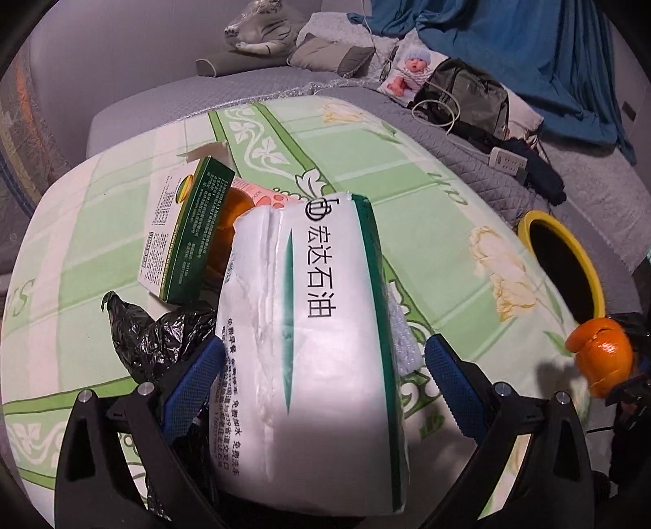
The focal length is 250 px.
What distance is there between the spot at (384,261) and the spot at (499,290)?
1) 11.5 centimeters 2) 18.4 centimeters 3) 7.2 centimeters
1
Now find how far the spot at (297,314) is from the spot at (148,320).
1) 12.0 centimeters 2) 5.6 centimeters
1
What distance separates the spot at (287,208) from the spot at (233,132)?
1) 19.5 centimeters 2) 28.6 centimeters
2
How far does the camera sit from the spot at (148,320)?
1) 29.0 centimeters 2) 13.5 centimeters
2
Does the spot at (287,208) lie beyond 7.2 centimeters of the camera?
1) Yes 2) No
1
